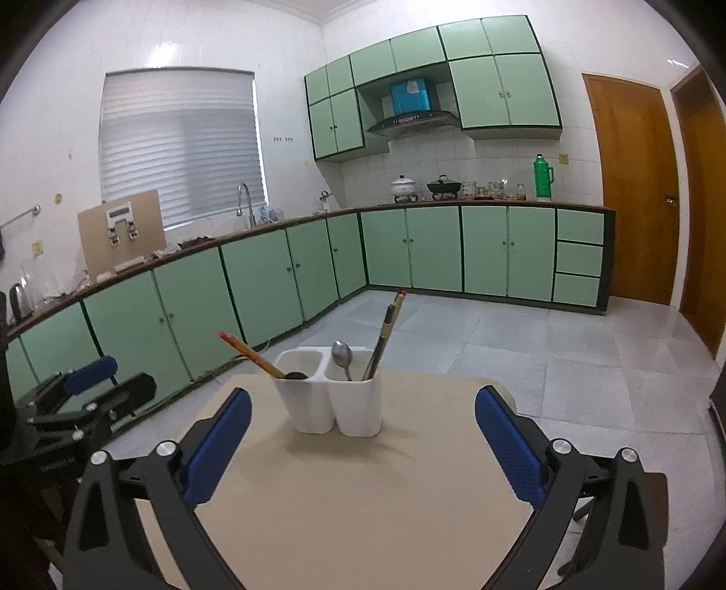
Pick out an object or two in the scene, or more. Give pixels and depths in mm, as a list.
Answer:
- green thermos (542, 178): 1520 mm
- white two-compartment utensil holder (333, 398): 364 mm
- dark spoon (295, 376): 350 mm
- silver spoon (342, 356): 395 mm
- beige table (363, 490): 301 mm

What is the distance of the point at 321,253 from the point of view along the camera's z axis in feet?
7.000

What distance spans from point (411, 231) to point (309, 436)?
2.082 meters

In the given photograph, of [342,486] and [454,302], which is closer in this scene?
[342,486]

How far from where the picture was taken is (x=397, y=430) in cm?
39.3

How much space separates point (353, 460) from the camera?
35.2cm

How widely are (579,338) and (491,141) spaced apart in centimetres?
181.8

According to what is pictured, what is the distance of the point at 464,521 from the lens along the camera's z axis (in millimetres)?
233

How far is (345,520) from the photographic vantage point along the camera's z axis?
25.9 cm

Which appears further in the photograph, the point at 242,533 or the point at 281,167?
the point at 281,167

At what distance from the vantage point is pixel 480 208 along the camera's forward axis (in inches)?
72.10

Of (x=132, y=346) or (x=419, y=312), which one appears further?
(x=419, y=312)

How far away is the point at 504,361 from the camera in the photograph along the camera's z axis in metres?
1.326

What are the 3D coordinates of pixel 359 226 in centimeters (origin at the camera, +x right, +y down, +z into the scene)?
(-2.6, -76.2, 252.4)

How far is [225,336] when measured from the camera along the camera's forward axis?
30.7 cm

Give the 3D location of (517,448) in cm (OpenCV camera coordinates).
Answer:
(5.5, 5.0, 7.9)

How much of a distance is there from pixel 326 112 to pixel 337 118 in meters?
0.176

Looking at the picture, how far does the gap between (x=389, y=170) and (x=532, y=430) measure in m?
3.010
